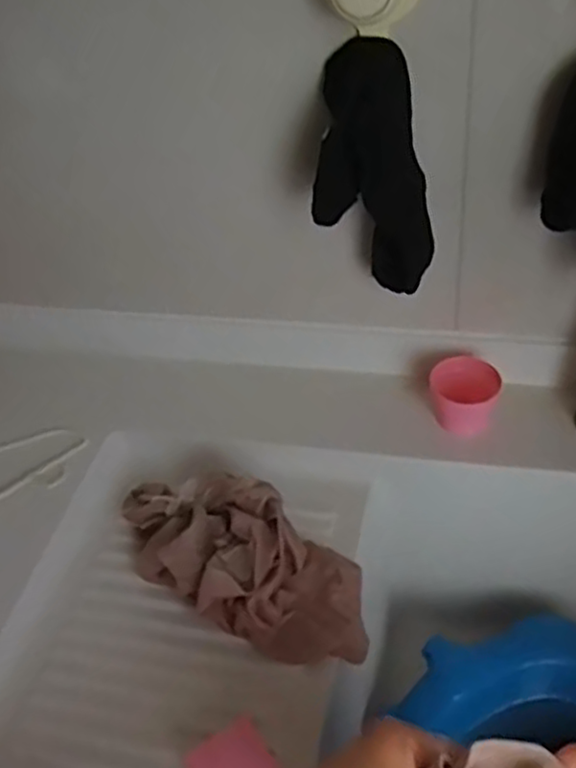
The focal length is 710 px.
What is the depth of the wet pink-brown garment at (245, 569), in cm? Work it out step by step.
Endpoints: (127, 495), (367, 651)
Physical size ≈ 22.4 cm
Size in the image = sqrt((367 - 127)^2 + (651 - 495)^2) = 286 px
Depth = focal length * physical size / size in the image = 710 * 22.4 / 286 = 55.6 cm
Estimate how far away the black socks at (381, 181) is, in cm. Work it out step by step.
Endpoints: (356, 35), (394, 293)
Physical size ≈ 18.8 cm
Size in the image = sqrt((394 - 356)^2 + (293 - 35)^2) = 261 px
Depth = focal length * physical size / size in the image = 710 * 18.8 / 261 = 51.1 cm
